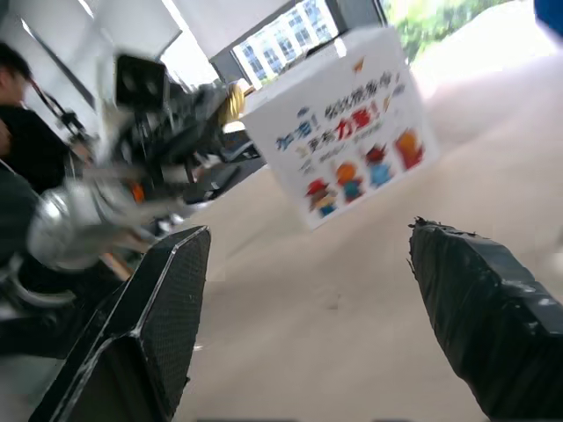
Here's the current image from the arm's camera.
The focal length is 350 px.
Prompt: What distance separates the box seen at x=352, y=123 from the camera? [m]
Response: 0.341 m.

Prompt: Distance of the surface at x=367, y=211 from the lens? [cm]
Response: 36.1 cm.

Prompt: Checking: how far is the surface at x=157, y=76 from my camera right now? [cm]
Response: 24.5 cm.

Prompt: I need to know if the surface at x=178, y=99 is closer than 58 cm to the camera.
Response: Yes.

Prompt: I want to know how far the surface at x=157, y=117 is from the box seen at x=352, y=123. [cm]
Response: 18.6 cm.

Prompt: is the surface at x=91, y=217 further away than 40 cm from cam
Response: No.

